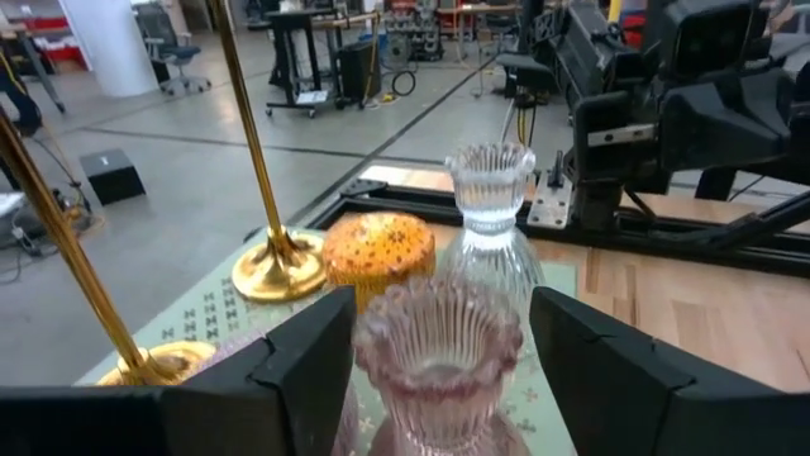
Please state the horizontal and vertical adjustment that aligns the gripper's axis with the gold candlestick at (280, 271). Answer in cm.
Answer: Left by 8.7 centimeters, down by 5.0 centimeters
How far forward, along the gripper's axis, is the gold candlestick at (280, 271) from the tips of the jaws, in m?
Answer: 0.126 meters
